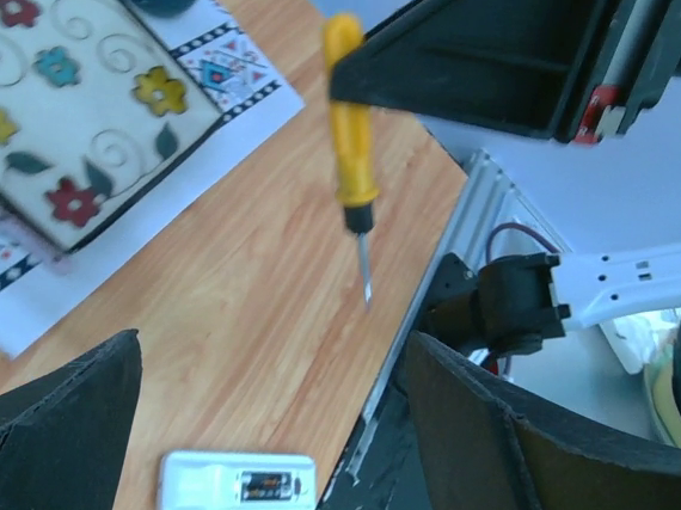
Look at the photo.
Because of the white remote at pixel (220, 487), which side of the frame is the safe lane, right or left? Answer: right
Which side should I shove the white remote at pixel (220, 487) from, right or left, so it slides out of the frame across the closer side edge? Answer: right
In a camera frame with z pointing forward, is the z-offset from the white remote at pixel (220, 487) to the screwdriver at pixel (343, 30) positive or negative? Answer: negative
